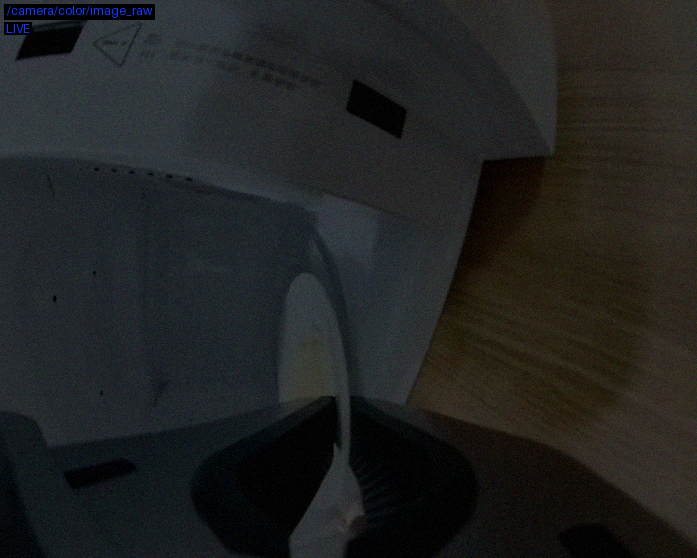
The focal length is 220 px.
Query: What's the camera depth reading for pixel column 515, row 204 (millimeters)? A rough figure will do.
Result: From where the picture was taken, pixel column 515, row 204 is about 103 mm away.
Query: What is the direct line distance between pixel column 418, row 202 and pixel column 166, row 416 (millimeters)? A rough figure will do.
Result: The real-world distance between pixel column 418, row 202 and pixel column 166, row 416 is approximately 379 mm.
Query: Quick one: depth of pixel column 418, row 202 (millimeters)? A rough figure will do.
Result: From the lens, pixel column 418, row 202 is about 91 mm away.
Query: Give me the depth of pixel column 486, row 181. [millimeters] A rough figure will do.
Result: From the lens, pixel column 486, row 181 is about 118 mm away.
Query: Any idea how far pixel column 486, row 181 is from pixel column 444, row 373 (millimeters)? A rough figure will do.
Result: Measured point to point, pixel column 486, row 181 and pixel column 444, row 373 are 121 mm apart.
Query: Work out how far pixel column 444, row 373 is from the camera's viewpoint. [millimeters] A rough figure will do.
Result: Seen from the camera, pixel column 444, row 373 lies at a depth of 131 mm.
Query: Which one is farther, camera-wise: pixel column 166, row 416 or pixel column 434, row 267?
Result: For pixel column 166, row 416 versus pixel column 434, row 267, the deeper object is pixel column 166, row 416.
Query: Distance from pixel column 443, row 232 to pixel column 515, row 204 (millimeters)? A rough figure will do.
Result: A string stretched from pixel column 515, row 204 to pixel column 443, row 232 would measure 47 mm.
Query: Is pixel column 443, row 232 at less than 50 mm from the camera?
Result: no
